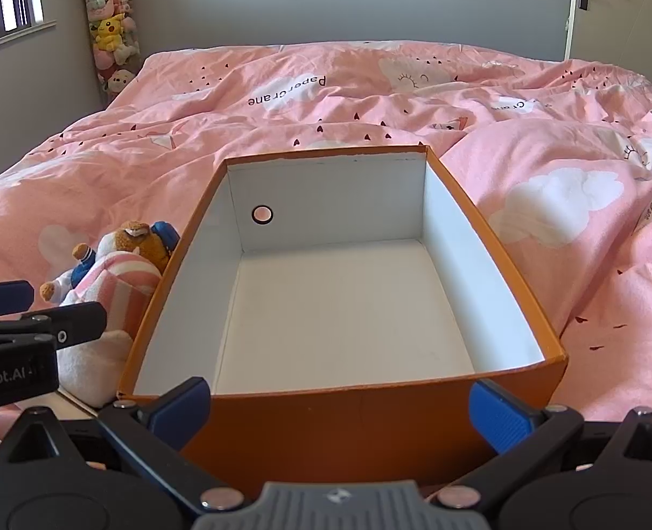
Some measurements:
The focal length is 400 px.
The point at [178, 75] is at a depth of 105cm.
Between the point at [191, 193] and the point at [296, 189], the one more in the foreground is the point at [296, 189].
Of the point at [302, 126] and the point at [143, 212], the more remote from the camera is the point at [302, 126].
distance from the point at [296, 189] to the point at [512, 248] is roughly 23cm
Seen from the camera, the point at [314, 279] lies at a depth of 41cm.
